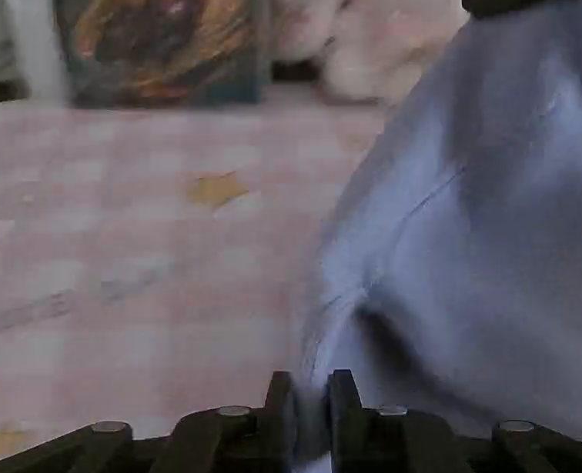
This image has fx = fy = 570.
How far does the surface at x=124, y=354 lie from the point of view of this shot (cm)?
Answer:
25.8 cm.
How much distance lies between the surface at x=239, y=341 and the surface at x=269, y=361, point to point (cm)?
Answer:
1.8 cm.
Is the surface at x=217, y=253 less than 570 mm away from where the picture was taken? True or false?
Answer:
True.
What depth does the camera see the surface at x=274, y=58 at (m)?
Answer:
0.446 m.
